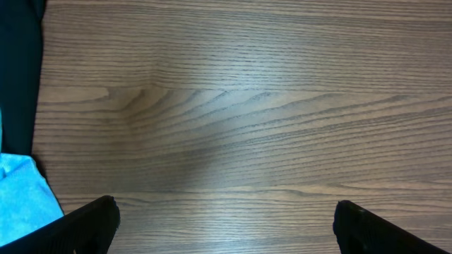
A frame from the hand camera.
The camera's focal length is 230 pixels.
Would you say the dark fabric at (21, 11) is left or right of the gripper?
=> left
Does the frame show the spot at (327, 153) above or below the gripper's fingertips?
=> above
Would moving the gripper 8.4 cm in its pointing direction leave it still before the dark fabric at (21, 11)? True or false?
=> true
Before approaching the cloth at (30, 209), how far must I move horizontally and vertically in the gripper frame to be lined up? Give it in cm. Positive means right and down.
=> (-21.6, 12.0)
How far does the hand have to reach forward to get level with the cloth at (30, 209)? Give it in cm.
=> 11.5
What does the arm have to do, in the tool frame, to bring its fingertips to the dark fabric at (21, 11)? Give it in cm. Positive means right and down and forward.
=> (-19.7, -7.6, 17.5)
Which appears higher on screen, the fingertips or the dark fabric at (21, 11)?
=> the dark fabric at (21, 11)
